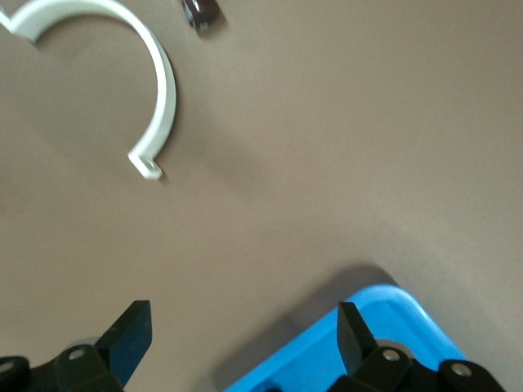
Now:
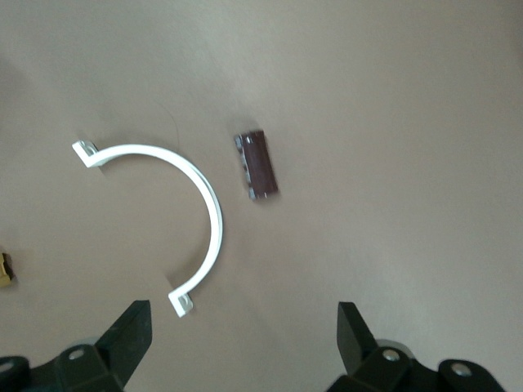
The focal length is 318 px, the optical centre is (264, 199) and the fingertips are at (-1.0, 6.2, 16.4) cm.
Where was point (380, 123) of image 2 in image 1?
out of view
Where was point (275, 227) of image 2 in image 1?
[228, 60]
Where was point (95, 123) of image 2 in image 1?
out of view
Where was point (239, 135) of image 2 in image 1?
out of view
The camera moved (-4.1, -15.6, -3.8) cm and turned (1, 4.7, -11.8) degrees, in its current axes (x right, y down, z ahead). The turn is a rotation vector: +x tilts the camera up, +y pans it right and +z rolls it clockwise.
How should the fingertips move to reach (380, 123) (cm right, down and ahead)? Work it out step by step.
Match in image 1: out of view, so can't triangulate
Estimated depth: about 31.2 cm
Right of the camera = (x - centre x) * depth / focal length = (380 - 264) * 31.2 / 318 = 11.4 cm
Down from the camera = (y - centre y) * depth / focal length = (123 - 199) * 31.2 / 318 = -7.5 cm
Offset = (right, down, depth) - fingertips = (11.4, -7.5, 31.2) - (-1.0, 6.2, 16.4) = (12.4, -13.7, 14.8) cm
Between the fingers? no
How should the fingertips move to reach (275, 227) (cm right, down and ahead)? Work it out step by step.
Match in image 1: (228, 60)
Lens distortion: small
With the camera's turn undone = (228, 60) rotated by (-1, -4.7, 11.8) degrees = (231, 58)
Disparity in y = 58 - 227 = -169 px
Pixels from centre = 58 - 199 = -141 px
Depth = (focal length * move down - pixels from centre * move ahead) / disparity = (318 * (-15.6) - (-141) * (-3.8)) / (-169) = (-4960.8 - 535.8) / (-169) = -5496.6 / (-169) = 32.5 cm
Right of the camera = (x - centre x) * depth / focal length = (275 - 264) * 32.5 / 318 = 1.1 cm
Down from the camera = (y - centre y) * depth / focal length = (227 - 199) * 32.5 / 318 = 2.9 cm
Offset = (right, down, depth) - fingertips = (1.1, 2.9, 32.5) - (-1.0, 6.2, 16.4) = (2.1, -3.3, 16.1) cm
Between the fingers? no
